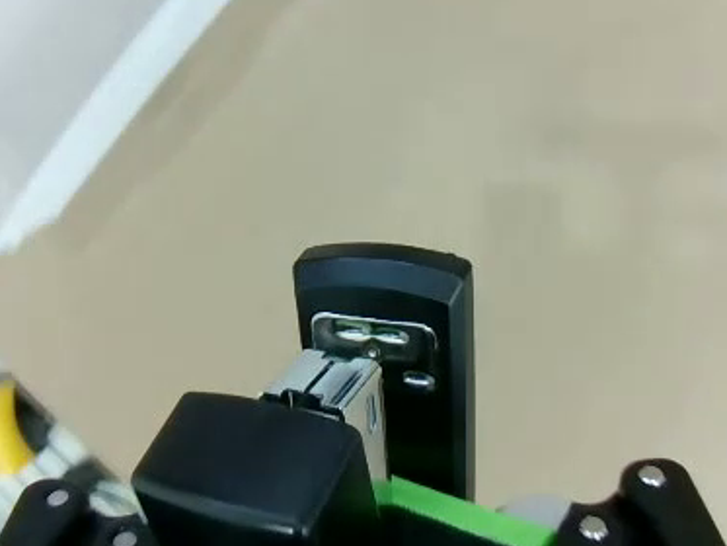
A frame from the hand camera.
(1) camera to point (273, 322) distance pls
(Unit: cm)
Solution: roughly 35.1 cm
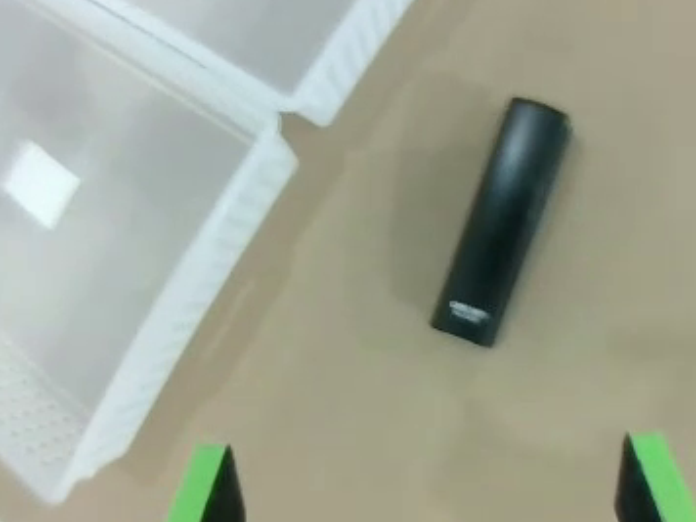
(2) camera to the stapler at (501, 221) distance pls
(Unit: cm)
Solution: roughly 30.0 cm
